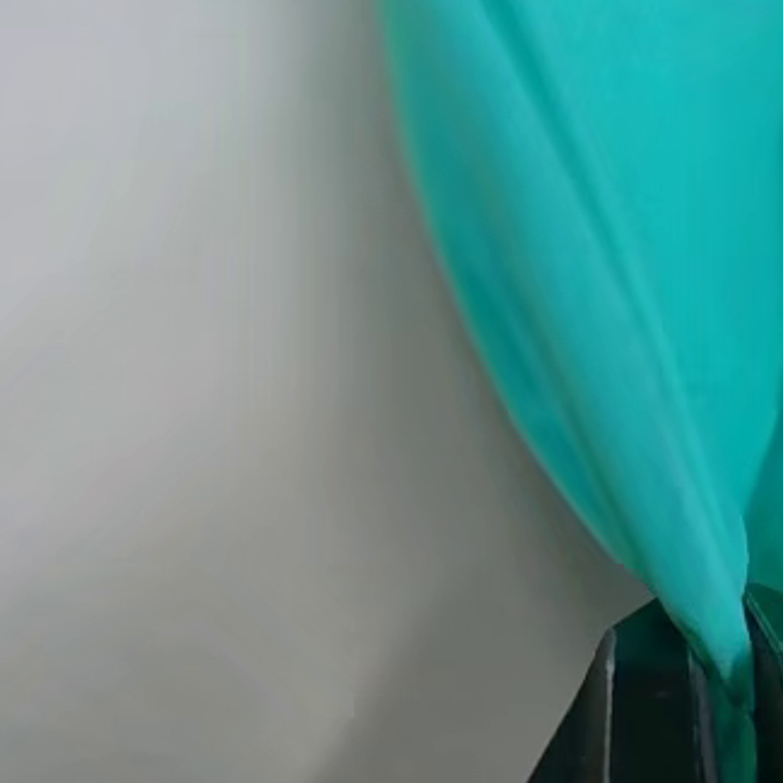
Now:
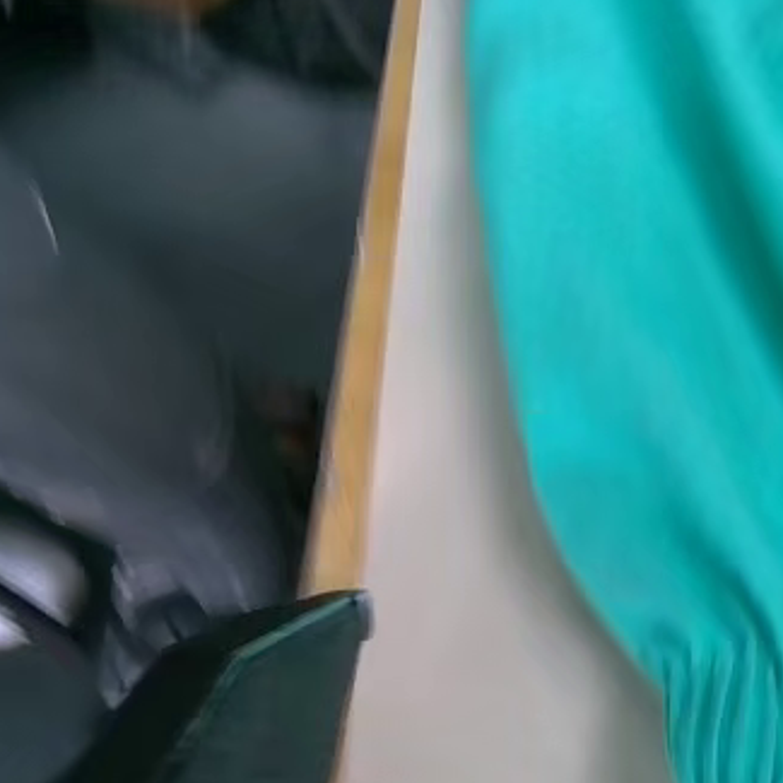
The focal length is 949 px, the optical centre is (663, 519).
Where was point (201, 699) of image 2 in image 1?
on the gripper
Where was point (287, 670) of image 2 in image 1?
on the gripper
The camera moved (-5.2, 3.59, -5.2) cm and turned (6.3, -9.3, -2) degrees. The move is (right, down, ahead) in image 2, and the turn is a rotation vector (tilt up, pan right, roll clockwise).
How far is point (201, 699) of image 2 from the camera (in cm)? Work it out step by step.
In image 1: it moves with the camera, so can't triangulate
Estimated depth ≈ 7.0 cm
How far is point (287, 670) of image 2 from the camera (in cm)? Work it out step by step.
In image 1: it moves with the camera, so can't triangulate
Estimated depth ≈ 8.3 cm
